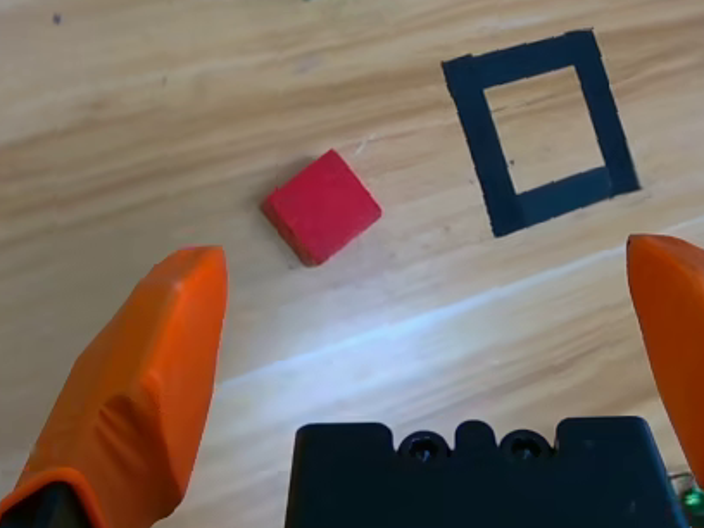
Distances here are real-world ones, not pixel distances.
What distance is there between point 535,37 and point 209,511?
312 millimetres

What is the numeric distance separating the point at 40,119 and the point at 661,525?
0.330m

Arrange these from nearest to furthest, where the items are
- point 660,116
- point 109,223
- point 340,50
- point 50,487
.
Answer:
point 50,487 → point 109,223 → point 340,50 → point 660,116

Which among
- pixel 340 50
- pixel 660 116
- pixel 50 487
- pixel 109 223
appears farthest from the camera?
pixel 660 116

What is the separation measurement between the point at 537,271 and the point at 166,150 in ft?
0.690

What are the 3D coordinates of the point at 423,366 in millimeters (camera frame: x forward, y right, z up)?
(364, 38, -54)

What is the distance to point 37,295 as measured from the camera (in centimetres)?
32.5

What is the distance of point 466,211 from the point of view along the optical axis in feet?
1.224

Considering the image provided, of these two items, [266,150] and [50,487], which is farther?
[266,150]

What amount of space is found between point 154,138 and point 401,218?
0.435ft

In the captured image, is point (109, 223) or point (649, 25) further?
point (649, 25)

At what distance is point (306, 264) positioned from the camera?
349 mm

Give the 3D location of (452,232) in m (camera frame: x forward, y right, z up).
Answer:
(0.371, 0.056, 0.018)

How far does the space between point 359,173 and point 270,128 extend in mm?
52

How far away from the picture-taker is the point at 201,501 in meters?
0.336

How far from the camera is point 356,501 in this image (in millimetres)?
74

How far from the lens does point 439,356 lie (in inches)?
14.41

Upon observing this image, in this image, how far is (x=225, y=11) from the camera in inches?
13.75

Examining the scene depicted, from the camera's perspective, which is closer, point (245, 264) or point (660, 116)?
point (245, 264)

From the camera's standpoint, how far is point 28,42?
328mm

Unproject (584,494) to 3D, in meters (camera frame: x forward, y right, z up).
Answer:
(0.072, 0.025, -0.025)

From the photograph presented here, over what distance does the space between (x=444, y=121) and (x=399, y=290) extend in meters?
0.097

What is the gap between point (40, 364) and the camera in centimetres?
32.4
